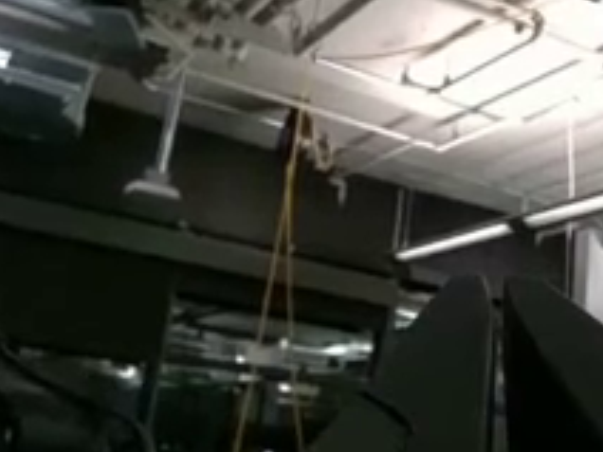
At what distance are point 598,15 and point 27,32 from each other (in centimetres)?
218.7

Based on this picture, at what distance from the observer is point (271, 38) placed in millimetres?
3861

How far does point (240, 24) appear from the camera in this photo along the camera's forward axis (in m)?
3.773

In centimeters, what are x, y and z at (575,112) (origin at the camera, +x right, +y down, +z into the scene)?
(120.3, -49.6, 393.4)

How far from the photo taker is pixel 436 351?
3.34 inches

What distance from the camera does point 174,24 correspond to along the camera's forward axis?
144.49 inches

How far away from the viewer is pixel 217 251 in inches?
183.47

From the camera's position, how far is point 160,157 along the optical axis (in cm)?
456.3

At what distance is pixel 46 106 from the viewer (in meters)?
4.116

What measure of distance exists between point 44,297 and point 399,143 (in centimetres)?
178.2

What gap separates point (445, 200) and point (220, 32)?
1.816m

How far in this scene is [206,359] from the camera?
4495 mm

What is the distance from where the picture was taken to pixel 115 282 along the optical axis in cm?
447.9

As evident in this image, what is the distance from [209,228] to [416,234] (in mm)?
1104

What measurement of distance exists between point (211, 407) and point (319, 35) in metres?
1.807

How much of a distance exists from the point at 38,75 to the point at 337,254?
1.711 metres

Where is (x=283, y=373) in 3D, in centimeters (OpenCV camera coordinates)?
(-7.1, 70.3, 456.5)

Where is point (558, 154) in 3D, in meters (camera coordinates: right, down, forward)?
(1.233, -0.338, 4.320)
